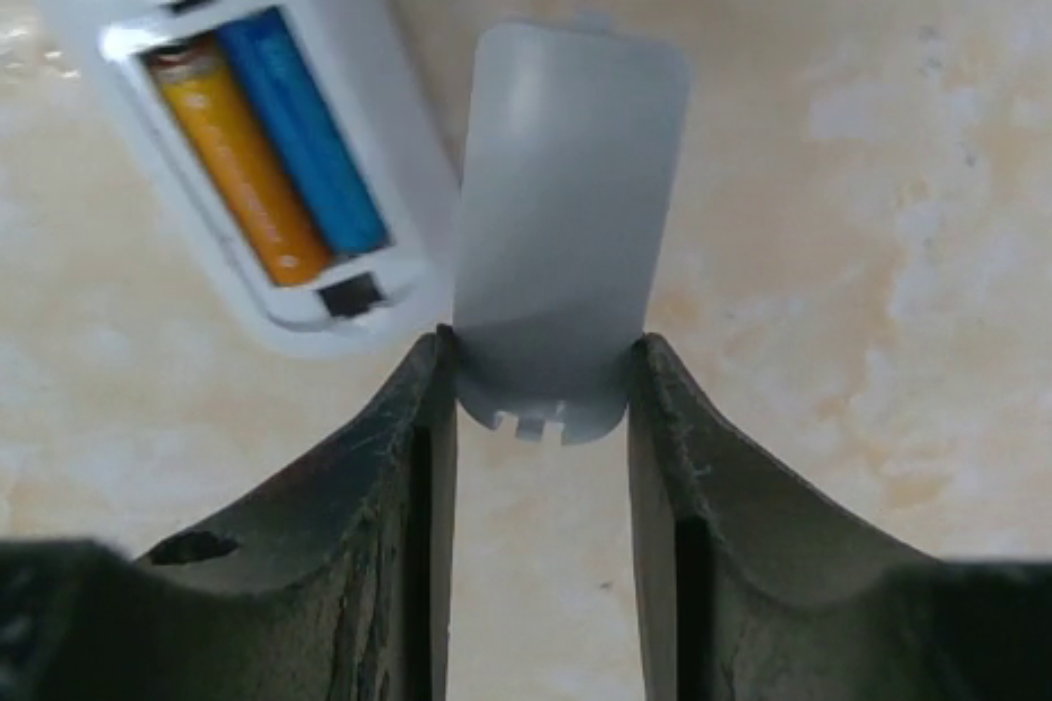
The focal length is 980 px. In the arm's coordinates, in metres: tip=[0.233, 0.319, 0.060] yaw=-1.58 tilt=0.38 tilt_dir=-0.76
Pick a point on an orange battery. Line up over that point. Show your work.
Orange battery: pixel (191, 73)
Going straight down, the gripper lands at: (549, 351)
Offset right in the picture ~ -0.044 m
Offset up in the picture ~ 0.042 m
Picture right, in the arm's axes = (cos(yaw), sin(yaw)) = (cos(-1.58), sin(-1.58)) = (-0.009, -1.000)
Picture up, in the arm's axes = (-sin(yaw), cos(yaw)) = (1.000, -0.009)
Move = offset right * picture right + offset up * picture up = -0.044 * (-0.009, -1.000) + 0.042 * (1.000, -0.009) = (0.042, 0.044) m
New position = tip + move = (0.233, 0.319) + (0.042, 0.044) = (0.275, 0.363) m
Distance to move = sqrt(0.042**2 + 0.044**2) = 0.061 m
Lined up to begin with (within 0.02 m)? 0.061 >= 0.02, so no
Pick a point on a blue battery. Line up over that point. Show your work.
Blue battery: pixel (259, 41)
Going straight down, the gripper lands at: (549, 351)
Offset right in the picture ~ -0.035 m
Offset up in the picture ~ 0.045 m
Picture right, in the arm's axes = (cos(yaw), sin(yaw)) = (cos(-1.58), sin(-1.58)) = (-0.009, -1.000)
Picture up, in the arm's axes = (-sin(yaw), cos(yaw)) = (1.000, -0.009)
Move = offset right * picture right + offset up * picture up = -0.035 * (-0.009, -1.000) + 0.045 * (1.000, -0.009) = (0.045, 0.035) m
New position = tip + move = (0.233, 0.319) + (0.045, 0.035) = (0.278, 0.354) m
Distance to move = sqrt(0.045**2 + 0.035**2) = 0.057 m
Lined up to begin with (within 0.02 m)? 0.057 >= 0.02, so no
